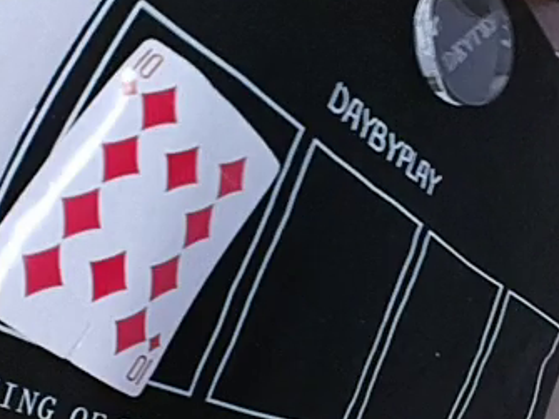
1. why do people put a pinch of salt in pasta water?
It seasons the pasta as it cooks.
2. I wonder if the spot at x=55, y=54 is further away from the camera than the spot at x=553, y=361. (yes/no)
No
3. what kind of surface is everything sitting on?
It's a black mat printed with white lettering and rectangular outlines.
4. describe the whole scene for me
A ten of diamonds lies face up at the left, over a white-outlined box on a black mat. More outlined boxes run off to the right and look empty, with DAYBYPLAY printed above them. A clear round disc sits near the top right.
5. Estimate the distance between the camera and the ten near x=129, y=207. Use a full sentence.
The camera sees the ten near x=129, y=207 at a depth of 0.149 m.
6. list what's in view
ten of diamonds, clear round disc, black mat with white outlines
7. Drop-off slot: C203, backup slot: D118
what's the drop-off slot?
The drop-off slot is C203.
8. Depth reading at the spot at x=371, y=47? Use a full sentence.
The z-distance from the camera to the spot at x=371, y=47 is 0.207 m.
